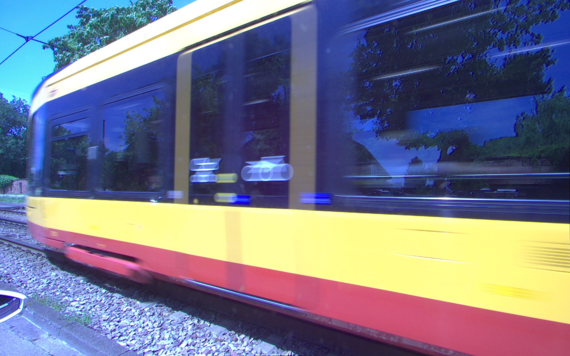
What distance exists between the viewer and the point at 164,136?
11.0ft

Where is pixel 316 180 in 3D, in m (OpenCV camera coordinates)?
(0.24, -0.02, 2.29)

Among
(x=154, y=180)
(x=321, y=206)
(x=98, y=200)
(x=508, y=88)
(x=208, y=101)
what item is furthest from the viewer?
(x=98, y=200)

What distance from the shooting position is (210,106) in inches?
112

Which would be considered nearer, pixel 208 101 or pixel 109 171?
pixel 208 101

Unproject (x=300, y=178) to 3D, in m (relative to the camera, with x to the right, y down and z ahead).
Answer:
(0.12, -0.04, 2.36)

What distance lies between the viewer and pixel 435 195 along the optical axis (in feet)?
5.67

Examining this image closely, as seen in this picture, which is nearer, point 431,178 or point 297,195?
point 431,178

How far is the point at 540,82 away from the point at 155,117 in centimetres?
447

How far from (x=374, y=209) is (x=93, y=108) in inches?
164

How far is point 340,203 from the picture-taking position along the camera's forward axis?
7.00ft

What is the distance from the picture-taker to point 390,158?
2112mm

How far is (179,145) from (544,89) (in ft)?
14.3

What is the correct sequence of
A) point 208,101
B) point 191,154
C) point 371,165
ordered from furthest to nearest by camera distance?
point 191,154, point 208,101, point 371,165

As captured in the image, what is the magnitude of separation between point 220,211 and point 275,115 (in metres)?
1.02

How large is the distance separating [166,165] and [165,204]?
429 mm

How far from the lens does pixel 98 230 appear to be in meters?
4.06

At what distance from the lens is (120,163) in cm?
685

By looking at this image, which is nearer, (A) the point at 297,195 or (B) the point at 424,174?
(B) the point at 424,174

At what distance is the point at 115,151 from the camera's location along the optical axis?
812 cm

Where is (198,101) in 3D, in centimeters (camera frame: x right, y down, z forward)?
(-88, -81, 296)

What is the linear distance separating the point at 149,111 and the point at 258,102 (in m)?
1.51

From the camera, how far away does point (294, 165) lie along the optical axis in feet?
7.71
